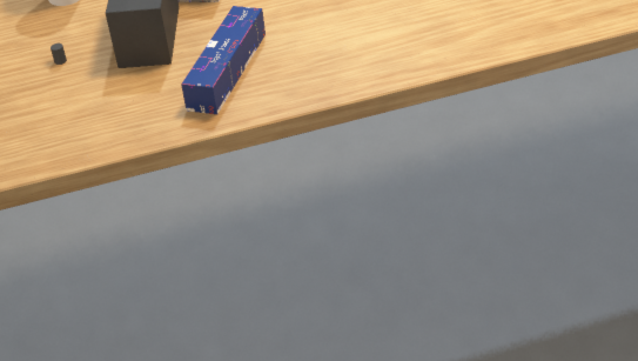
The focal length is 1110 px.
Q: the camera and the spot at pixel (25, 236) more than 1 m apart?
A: Yes
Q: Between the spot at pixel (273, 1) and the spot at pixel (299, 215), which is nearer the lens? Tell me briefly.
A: Should be the spot at pixel (273, 1).
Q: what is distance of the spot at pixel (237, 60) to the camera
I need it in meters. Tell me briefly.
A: Looks like 1.40 m.
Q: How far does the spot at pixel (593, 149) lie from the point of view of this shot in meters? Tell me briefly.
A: Close to 2.63 m.
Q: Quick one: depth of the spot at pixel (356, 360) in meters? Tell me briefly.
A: Around 2.19 m.
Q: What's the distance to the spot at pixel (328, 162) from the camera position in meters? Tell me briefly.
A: 2.67 m from the camera.
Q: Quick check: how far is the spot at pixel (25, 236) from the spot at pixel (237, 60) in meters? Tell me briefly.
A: About 1.31 m, straight-line.
